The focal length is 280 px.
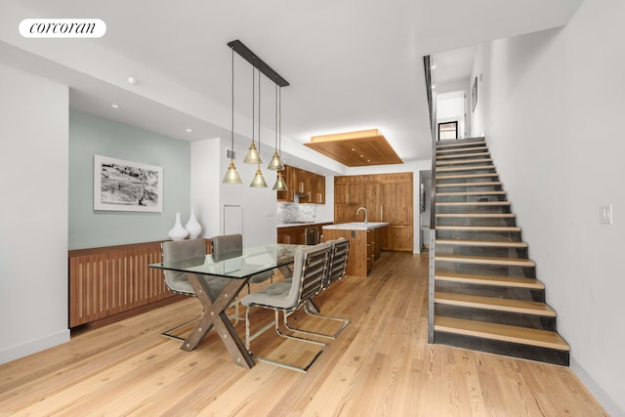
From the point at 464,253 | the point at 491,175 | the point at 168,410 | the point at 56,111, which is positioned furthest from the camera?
the point at 491,175

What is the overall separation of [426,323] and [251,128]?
360cm

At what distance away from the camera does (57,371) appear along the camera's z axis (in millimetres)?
2070

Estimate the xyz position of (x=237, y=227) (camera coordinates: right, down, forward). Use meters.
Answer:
(-1.25, 0.31, 4.75)

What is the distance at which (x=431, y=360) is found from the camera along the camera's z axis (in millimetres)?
2215

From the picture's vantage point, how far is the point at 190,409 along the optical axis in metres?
1.66

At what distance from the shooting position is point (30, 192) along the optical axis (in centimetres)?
229

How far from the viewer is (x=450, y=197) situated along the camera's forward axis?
431 centimetres

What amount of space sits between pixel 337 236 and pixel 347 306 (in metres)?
1.88

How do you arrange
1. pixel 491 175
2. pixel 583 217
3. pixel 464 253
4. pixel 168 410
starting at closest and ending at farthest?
pixel 168 410, pixel 583 217, pixel 464 253, pixel 491 175

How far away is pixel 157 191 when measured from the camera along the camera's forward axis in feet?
13.0

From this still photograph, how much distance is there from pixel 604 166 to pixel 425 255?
6.00 meters

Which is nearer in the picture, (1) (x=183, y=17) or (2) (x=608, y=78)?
(2) (x=608, y=78)

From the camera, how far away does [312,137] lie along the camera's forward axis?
18.0 feet

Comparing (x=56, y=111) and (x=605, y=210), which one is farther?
(x=56, y=111)

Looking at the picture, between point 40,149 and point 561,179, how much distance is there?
4.29 meters

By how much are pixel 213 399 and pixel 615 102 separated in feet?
9.66

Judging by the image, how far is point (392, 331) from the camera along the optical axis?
2.74 metres

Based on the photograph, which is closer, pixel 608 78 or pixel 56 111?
pixel 608 78

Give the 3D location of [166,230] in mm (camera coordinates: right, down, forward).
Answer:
(-2139, 329, 4141)

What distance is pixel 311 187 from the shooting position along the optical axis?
7.84 metres

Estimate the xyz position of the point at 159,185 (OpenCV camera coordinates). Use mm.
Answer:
(-2162, -332, 3998)

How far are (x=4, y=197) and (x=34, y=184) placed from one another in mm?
214
